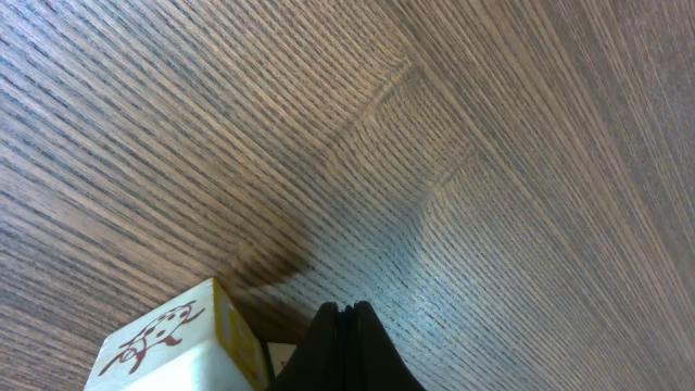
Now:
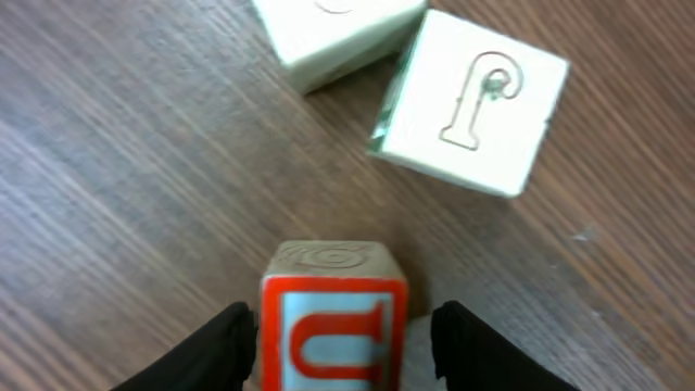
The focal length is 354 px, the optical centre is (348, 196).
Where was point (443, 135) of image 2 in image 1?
out of view
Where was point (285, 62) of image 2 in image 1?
out of view
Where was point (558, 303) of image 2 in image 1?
out of view
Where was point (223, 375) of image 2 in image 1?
on the gripper
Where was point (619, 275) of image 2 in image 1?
out of view
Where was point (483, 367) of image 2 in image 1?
on the gripper
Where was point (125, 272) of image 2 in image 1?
out of view
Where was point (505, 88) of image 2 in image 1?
out of view
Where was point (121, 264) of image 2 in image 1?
out of view
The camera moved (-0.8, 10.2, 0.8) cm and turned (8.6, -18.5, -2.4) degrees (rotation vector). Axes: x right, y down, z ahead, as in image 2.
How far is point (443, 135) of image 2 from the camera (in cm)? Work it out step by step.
In image 1: out of view, so can't triangulate
Depth by eye ~ 7.0 cm
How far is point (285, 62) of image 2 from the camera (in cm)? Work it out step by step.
In image 1: out of view, so can't triangulate
Depth by eye ~ 6.8 cm
